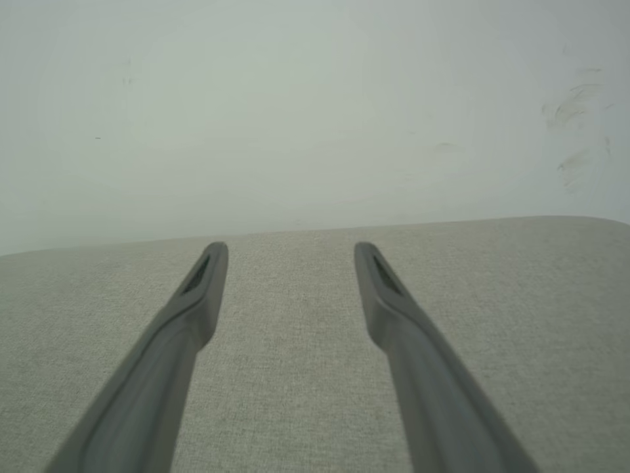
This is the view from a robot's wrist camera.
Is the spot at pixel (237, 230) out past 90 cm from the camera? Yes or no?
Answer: no
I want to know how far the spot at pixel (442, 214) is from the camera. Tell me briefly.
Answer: 61.9 cm from the camera.
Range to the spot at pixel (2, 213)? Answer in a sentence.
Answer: I'd say 70.1 cm.
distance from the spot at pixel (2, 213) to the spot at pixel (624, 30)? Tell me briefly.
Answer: Somewhere around 126.7 cm.
